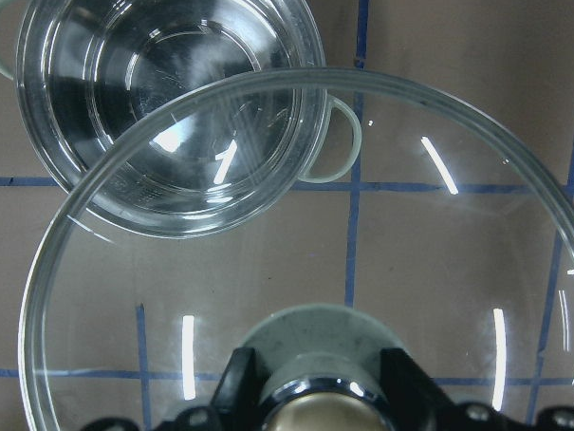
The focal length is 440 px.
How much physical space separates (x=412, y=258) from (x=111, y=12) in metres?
0.39

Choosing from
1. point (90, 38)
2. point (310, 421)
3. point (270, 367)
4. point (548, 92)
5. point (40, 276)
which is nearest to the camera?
point (310, 421)

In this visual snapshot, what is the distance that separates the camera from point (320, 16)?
1.466 feet

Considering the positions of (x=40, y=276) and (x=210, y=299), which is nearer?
(x=40, y=276)

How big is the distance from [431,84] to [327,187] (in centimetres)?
15.3

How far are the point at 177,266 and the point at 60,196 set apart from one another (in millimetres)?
152

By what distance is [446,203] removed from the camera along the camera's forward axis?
0.49 metres

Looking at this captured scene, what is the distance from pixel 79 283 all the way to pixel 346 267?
312 mm

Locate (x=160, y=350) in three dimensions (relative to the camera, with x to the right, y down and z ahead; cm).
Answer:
(-15.2, 16.3, 53.3)

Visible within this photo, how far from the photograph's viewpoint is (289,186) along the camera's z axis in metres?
0.36

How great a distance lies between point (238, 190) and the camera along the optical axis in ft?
1.27

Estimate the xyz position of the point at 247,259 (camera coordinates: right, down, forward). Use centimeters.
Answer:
(-4.6, 5.1, 50.6)

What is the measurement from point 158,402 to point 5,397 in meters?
0.19

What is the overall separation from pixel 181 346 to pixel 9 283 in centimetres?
21.5

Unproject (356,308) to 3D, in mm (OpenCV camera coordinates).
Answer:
(81, 109, 519)

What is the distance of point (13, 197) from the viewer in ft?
1.62

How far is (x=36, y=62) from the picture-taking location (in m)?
0.34

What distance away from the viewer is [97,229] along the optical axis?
0.50 meters

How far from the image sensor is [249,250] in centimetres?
50.4

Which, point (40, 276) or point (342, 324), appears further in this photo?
point (40, 276)

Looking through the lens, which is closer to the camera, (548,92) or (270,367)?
(270,367)

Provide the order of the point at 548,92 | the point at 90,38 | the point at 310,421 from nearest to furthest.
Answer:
1. the point at 310,421
2. the point at 90,38
3. the point at 548,92

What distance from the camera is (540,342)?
528 mm
